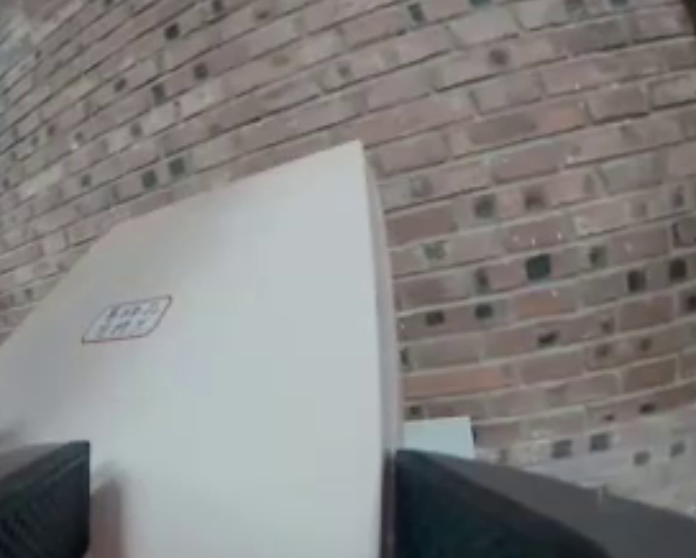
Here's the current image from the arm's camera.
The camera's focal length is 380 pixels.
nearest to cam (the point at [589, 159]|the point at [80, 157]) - the point at [589, 159]
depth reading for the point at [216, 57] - 67.0 centimeters
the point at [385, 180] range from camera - 67.0 centimeters
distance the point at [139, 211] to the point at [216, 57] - 37.3 centimeters
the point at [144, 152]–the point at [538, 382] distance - 90.8 centimeters
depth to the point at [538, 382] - 68.8 centimeters
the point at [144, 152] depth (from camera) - 73.4 centimeters
